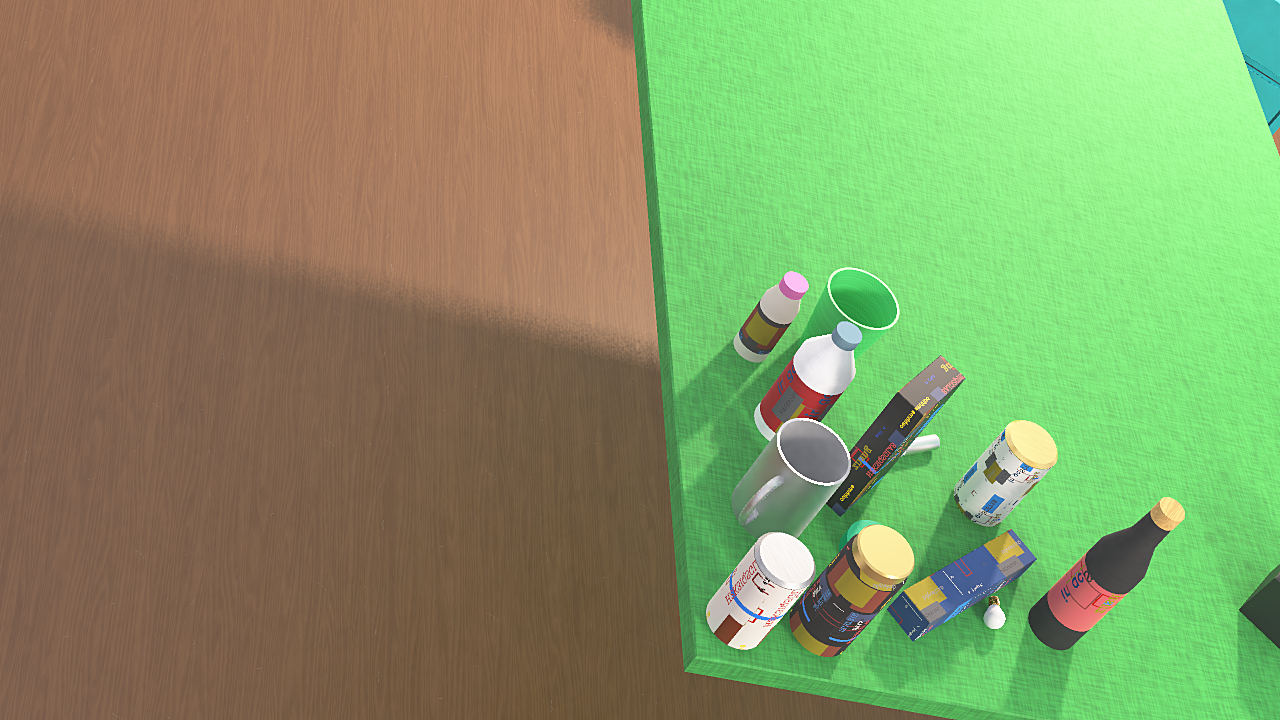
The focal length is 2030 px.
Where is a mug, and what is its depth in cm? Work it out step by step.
Pixel: (785, 489)
Endpoints: (751, 534), (830, 429)
Apparent size = sqrt((830 - 751)**2 + (534 - 429)**2) = 131 px
Physical size ~ 13.8 cm
Depth = focal length * physical size / apparent size = 2030 * 13.8 / 131 = 213.8 cm
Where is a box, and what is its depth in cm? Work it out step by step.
Pixel: (895, 431)
Endpoints: (830, 507), (949, 363)
Apparent size = sqrt((949 - 830)**2 + (507 - 363)**2) = 187 px
Physical size ~ 20.6 cm
Depth = focal length * physical size / apparent size = 2030 * 20.6 / 187 = 223.6 cm
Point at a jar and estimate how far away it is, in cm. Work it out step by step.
Pixel: (852, 590)
Endpoints: (826, 567), (877, 613)
Apparent size = sqrt((877 - 826)**2 + (613 - 567)**2) = 69 px
Physical size ~ 6.7 cm
Depth = focal length * physical size / apparent size = 2030 * 6.7 / 69 = 197.1 cm
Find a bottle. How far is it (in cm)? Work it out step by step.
Pixel: (1101, 578)
Endpoints: (1088, 550), (1129, 591)
Apparent size = sqrt((1129 - 1088)**2 + (591 - 550)**2) = 58 px
Physical size ~ 5.9 cm
Depth = focal length * physical size / apparent size = 2030 * 5.9 / 58 = 206.5 cm
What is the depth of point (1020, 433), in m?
2.212
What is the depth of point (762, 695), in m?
2.957
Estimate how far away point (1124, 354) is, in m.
2.579
